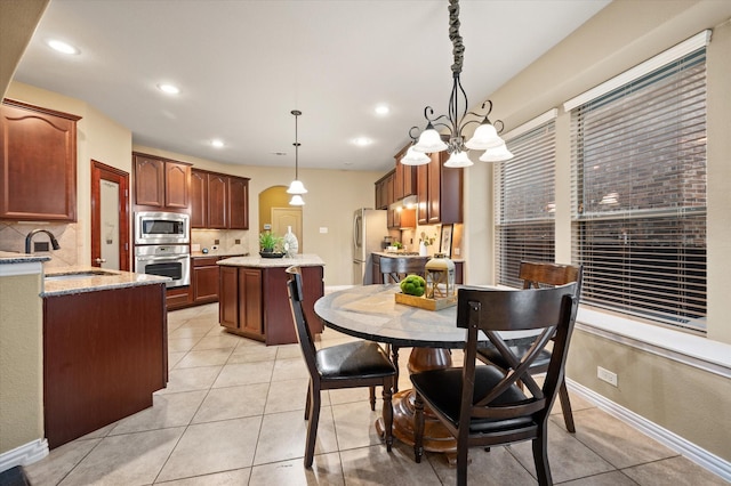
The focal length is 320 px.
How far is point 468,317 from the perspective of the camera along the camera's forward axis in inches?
41.7

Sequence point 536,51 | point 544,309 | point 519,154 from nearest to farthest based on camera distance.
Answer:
point 544,309 < point 536,51 < point 519,154

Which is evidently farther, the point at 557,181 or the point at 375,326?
the point at 557,181

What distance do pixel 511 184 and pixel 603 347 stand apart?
193 centimetres

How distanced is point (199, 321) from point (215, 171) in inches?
113

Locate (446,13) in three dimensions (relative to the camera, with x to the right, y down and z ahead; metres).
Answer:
(0.52, -1.49, 2.06)

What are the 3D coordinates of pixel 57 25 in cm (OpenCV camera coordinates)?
(-214, -151, 221)

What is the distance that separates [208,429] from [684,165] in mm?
3305

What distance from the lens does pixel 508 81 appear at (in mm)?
3004

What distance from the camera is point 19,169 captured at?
2.75 metres

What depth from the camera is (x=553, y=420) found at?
2018 millimetres

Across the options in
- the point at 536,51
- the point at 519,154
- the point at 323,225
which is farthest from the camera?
the point at 323,225

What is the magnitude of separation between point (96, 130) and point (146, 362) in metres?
3.03

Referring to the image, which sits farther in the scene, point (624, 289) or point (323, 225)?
point (323, 225)

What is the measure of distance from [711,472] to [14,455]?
136 inches

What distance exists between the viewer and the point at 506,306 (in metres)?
1.06

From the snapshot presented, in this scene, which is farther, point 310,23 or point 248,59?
point 248,59

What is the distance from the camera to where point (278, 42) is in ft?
7.86

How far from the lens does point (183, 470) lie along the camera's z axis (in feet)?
5.26

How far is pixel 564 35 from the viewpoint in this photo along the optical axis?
2309 millimetres

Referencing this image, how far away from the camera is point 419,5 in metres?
1.99

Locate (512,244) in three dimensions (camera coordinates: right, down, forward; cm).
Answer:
(163, 2, 353)

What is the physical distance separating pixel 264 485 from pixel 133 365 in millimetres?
1271
